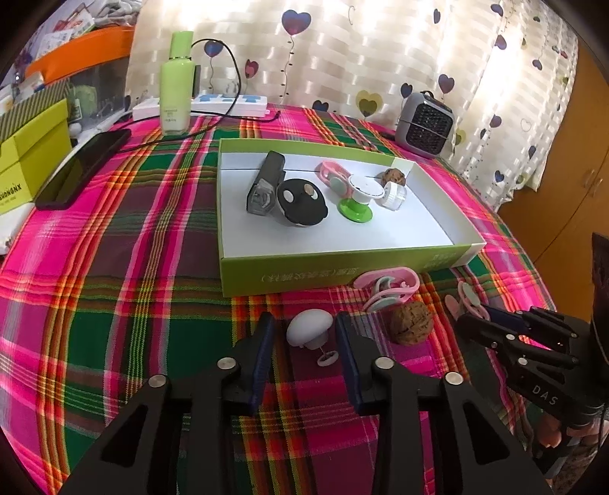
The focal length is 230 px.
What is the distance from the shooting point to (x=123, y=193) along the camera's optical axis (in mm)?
166

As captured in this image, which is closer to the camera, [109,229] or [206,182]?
[109,229]

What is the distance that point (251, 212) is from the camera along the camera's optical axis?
17.7 cm

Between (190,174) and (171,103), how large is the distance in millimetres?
136

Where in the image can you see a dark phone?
[81,168]

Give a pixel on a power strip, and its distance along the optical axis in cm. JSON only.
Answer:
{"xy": [228, 104], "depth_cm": 31.6}

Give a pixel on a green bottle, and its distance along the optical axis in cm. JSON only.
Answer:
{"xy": [177, 87], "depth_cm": 20.7}

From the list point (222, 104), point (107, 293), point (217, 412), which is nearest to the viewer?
point (217, 412)

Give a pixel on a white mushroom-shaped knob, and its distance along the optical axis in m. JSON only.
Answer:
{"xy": [310, 329], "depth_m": 0.114}

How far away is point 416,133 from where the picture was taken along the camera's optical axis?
38.3 centimetres

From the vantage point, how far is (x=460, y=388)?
5.7 centimetres

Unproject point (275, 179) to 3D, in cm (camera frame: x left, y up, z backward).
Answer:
(2.2, 6.2, -17.5)

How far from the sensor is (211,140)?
25.9 centimetres

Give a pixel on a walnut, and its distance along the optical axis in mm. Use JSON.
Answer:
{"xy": [410, 328], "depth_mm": 126}

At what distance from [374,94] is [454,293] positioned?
54.4 cm

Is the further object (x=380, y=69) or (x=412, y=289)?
(x=380, y=69)

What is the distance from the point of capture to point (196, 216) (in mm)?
167

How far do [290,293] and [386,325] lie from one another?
0.219 ft

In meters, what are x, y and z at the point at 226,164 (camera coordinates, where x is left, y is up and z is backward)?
(0.076, 0.093, -0.208)

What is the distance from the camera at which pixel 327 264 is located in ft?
0.423

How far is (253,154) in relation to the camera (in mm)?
209

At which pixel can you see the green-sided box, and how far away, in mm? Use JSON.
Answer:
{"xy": [304, 275], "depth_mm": 132}

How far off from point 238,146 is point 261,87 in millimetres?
358
